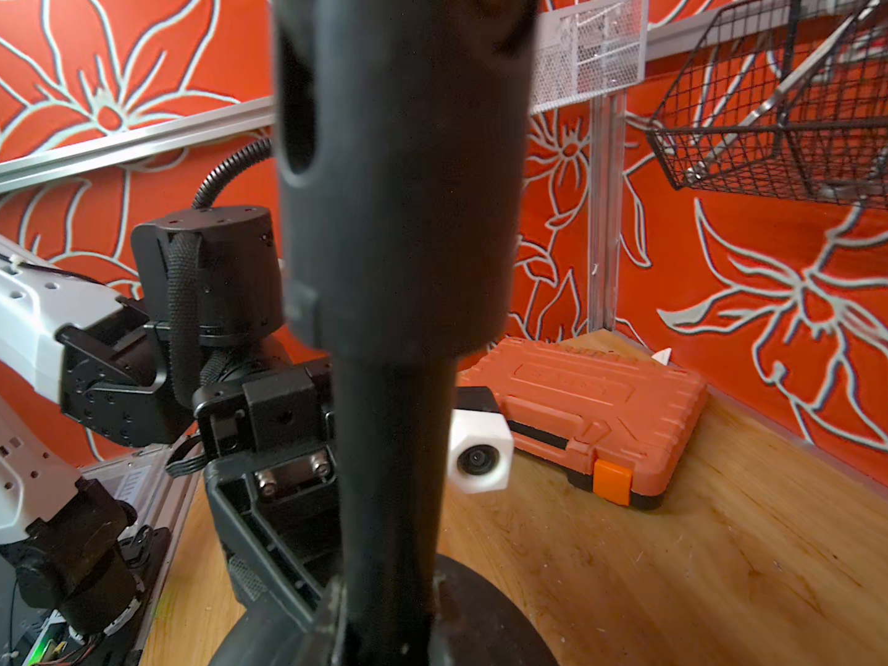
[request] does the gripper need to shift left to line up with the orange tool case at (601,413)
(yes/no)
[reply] no
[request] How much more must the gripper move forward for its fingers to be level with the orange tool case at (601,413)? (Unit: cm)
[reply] 33.7 centimeters
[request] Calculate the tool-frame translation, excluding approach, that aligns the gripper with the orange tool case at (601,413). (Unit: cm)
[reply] right by 23.8 centimeters; down by 17.1 centimeters
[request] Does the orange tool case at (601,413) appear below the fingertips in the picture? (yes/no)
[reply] no
